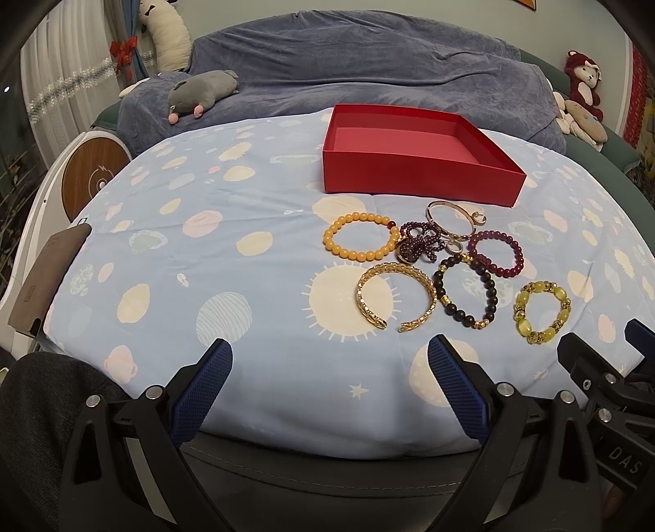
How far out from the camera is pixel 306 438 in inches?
4.80

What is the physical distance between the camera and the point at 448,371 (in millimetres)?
92

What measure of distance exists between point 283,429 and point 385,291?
122mm

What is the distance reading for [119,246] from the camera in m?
0.24

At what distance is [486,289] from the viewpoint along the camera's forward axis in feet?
0.59

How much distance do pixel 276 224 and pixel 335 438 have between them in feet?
0.64

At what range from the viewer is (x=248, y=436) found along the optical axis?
124 millimetres

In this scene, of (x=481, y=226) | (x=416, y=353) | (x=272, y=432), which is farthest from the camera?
(x=481, y=226)

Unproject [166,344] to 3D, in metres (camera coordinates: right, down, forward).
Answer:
(-0.125, 0.061, 0.159)

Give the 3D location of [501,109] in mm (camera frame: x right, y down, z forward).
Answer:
(826, -747, 812)

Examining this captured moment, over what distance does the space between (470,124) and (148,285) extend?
51.8 cm

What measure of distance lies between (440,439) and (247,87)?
62.85 inches

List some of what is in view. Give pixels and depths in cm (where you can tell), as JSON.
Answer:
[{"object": "brown phone", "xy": [49, 278]}, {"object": "thin gold bangle", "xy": [434, 215]}, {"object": "empty red box", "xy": [418, 180], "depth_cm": 25.0}, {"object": "grey plush", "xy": [205, 92], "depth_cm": 83.7}, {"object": "blue blanket", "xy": [369, 61], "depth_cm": 98.8}, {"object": "gold cuff", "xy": [360, 302], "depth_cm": 17.6}]

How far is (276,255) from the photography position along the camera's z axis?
215mm

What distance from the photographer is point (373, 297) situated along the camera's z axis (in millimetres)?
184

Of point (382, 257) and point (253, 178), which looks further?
point (253, 178)

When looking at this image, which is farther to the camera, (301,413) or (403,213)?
(403,213)

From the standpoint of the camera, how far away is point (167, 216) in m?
0.27
